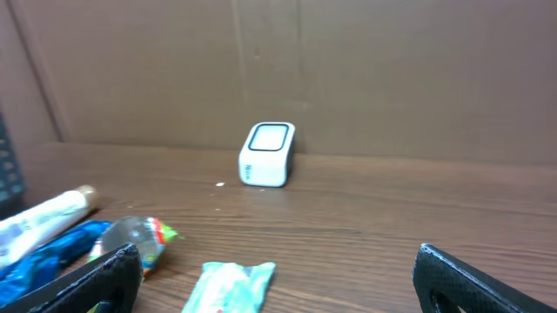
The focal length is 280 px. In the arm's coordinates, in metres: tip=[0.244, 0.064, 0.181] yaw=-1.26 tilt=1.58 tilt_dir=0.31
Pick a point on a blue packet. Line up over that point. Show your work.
Blue packet: pixel (231, 286)
Going straight down, the gripper lands: below the image
Gap right in the image ≈ -0.061 m
Gap up in the image ≈ 0.131 m
Image right, in the arm's axes = (cos(yaw), sin(yaw)) = (cos(-1.26), sin(-1.26)) = (0.306, -0.952)
Image up, in the arm's axes = (-sin(yaw), cos(yaw)) = (0.952, 0.306)
Move = gap right * image right + gap up * image up = -0.061 * (0.306, -0.952) + 0.131 * (0.952, 0.306) = (0.106, 0.098) m
Goal = tip + move = (0.244, 0.064) + (0.106, 0.098) = (0.350, 0.162) m
Distance to move = sqrt(0.106^2 + 0.098^2) = 0.144 m
Already lined up (within 0.02 m)? 0.144 >= 0.02, so no
